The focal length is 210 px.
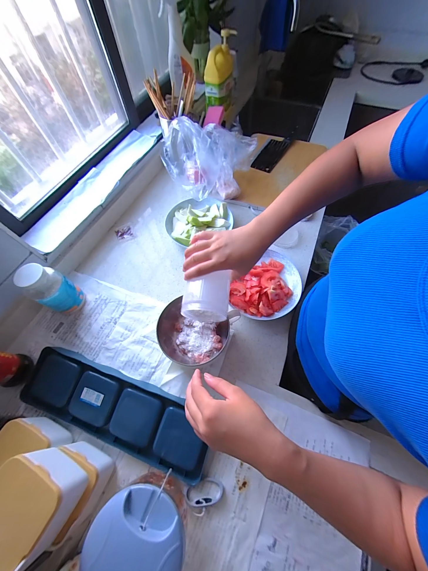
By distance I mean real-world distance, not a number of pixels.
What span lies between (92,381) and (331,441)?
18.76 inches

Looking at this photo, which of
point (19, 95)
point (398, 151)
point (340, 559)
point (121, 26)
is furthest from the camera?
point (121, 26)

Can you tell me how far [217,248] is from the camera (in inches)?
13.64

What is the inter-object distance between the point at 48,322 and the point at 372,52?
189.8cm

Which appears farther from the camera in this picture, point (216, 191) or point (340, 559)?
point (216, 191)

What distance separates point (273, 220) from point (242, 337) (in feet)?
0.905

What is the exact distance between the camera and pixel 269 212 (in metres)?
0.333

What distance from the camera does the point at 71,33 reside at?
56.7 centimetres

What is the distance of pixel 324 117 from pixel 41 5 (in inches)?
42.65

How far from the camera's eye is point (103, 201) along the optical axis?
0.598 meters

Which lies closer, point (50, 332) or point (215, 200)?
point (50, 332)

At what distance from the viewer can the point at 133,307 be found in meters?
0.527

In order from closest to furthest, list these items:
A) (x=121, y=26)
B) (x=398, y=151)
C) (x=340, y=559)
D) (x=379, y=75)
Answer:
(x=398, y=151) < (x=340, y=559) < (x=121, y=26) < (x=379, y=75)

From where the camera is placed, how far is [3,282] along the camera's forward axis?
0.461 m

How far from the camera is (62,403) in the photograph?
0.426 metres

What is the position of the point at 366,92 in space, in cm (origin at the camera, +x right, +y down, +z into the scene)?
(75.8, -95.7, 105.0)

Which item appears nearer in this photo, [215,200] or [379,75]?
[215,200]

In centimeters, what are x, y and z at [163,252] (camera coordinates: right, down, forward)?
(-14.5, -9.6, 60.7)

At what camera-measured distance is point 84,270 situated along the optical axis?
584 mm

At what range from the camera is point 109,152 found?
689 mm

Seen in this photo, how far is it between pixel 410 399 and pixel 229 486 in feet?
1.133

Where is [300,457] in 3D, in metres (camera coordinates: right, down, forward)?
(0.094, 0.188, 0.231)

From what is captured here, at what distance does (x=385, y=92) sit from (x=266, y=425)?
1.608m
